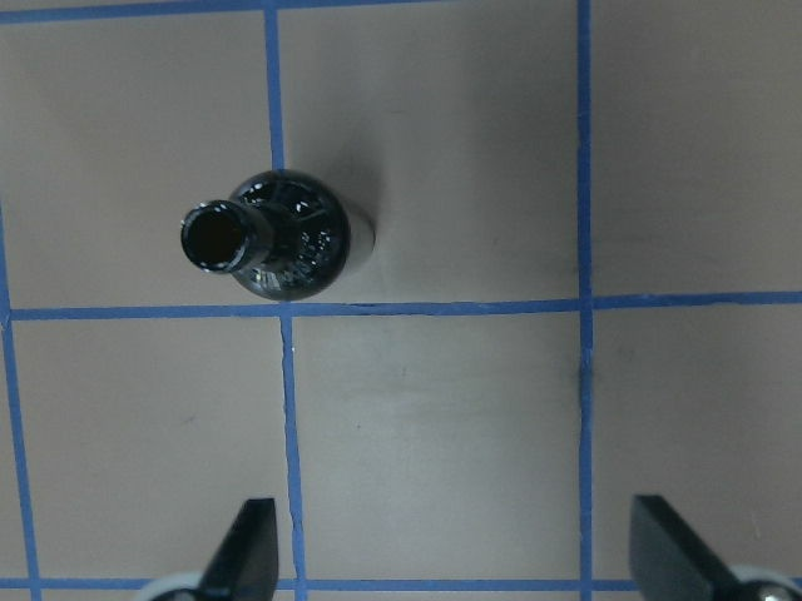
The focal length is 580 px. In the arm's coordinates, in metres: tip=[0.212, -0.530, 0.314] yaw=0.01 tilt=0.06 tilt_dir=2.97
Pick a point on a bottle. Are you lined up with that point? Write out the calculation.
Bottle: pixel (282, 234)
Going straight down, the gripper lands at: (441, 336)
Offset right in the picture ≈ -0.073 m
Offset up in the picture ≈ 0.079 m
Picture right, in the arm's axes = (cos(yaw), sin(yaw)) = (cos(0.01), sin(0.01)) = (1.000, 0.010)
Picture up, in the arm's axes = (-sin(yaw), cos(yaw)) = (-0.010, 1.000)
Move = offset right · picture right + offset up · picture up = -0.073 · (1.000, 0.010) + 0.079 · (-0.010, 1.000) = (-0.074, 0.078) m
Target = tip + move = (0.212, -0.530) + (-0.074, 0.078) = (0.138, -0.452) m
Length of the move = √((-0.074)² + 0.078²) = 0.108 m
Lined up (within 0.02 m)? 0.108 ≥ 0.02, so no
